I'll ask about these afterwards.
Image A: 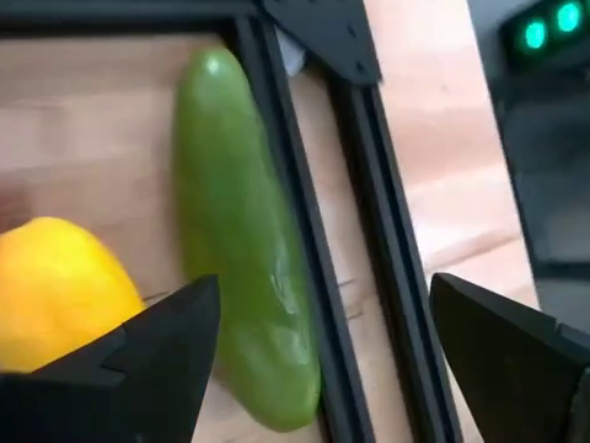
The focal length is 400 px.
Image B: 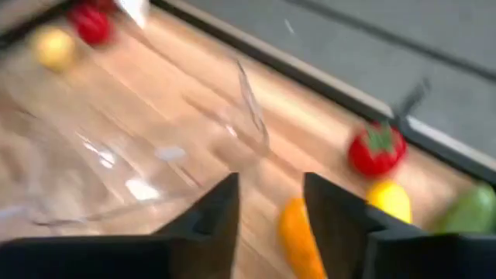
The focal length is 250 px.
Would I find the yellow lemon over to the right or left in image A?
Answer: Left.
